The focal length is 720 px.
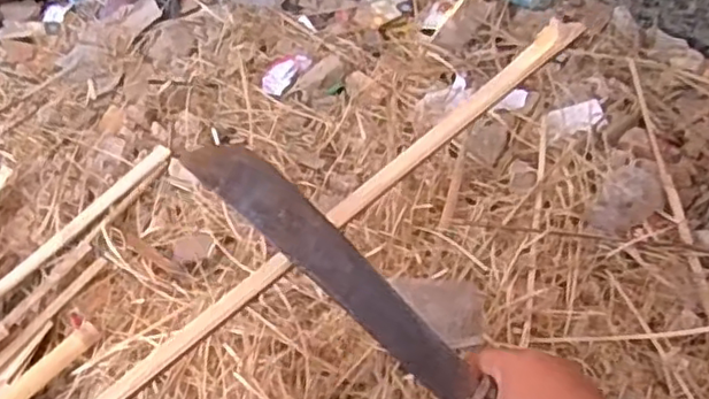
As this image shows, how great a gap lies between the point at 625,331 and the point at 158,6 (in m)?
0.930

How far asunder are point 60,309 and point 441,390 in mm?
638

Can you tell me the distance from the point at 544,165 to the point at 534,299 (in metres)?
0.225

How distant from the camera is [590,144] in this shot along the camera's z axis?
1071 mm

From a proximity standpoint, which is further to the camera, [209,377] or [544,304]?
[544,304]

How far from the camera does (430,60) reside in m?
1.215

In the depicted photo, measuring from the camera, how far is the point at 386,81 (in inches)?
45.93

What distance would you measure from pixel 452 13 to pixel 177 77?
1.560ft

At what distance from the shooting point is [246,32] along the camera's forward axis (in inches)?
47.98

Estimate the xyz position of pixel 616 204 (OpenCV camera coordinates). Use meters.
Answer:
(0.344, 0.010, 0.984)

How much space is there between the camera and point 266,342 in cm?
83.7

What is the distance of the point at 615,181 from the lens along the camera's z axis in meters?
1.005

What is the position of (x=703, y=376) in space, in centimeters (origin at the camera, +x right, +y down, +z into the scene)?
(40.6, 21.0, 86.0)

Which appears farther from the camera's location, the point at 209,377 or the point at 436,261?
the point at 436,261

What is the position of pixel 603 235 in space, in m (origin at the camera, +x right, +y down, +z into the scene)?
(0.322, 0.050, 0.963)

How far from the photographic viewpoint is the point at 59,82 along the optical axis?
1.165m

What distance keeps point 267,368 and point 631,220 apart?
0.520m

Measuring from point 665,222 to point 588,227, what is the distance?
0.344 ft

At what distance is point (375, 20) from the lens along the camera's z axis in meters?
1.258

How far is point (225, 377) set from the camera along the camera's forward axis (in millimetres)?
813
